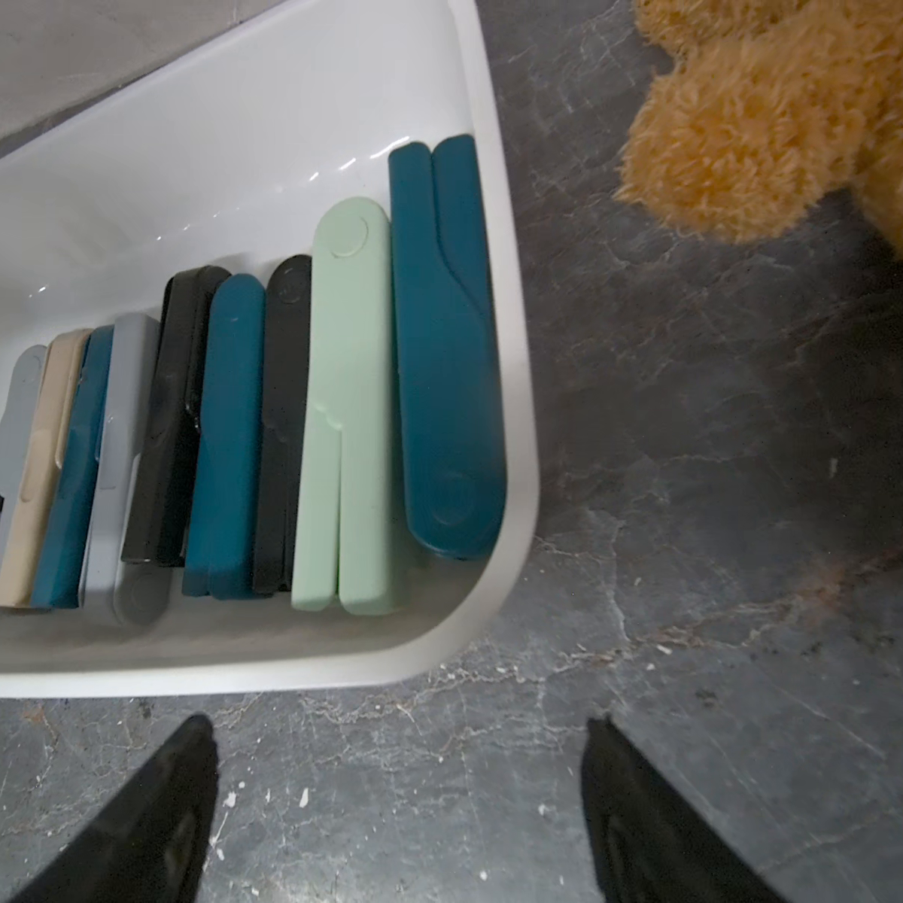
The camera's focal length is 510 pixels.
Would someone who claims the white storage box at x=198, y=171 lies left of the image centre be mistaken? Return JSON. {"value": "no"}
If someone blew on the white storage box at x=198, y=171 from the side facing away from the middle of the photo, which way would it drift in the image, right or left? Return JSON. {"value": "right"}
